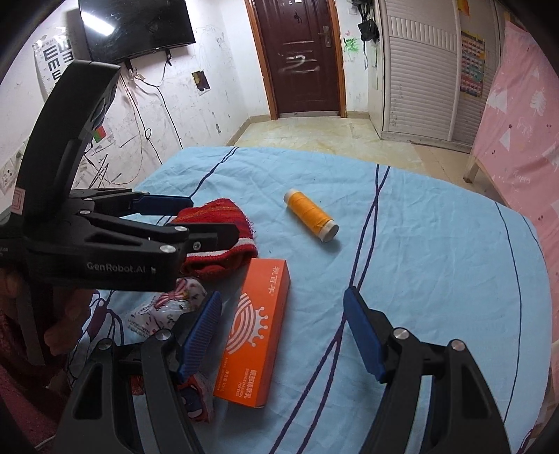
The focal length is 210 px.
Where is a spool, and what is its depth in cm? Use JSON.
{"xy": [321, 224], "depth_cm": 16.2}
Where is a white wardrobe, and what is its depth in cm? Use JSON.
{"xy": [418, 103], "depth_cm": 133.6}
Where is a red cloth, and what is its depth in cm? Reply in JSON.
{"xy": [202, 265], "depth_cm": 14.3}
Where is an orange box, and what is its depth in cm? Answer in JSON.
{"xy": [249, 355], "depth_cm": 9.9}
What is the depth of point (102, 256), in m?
0.065
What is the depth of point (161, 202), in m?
0.170
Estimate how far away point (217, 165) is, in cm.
27.1
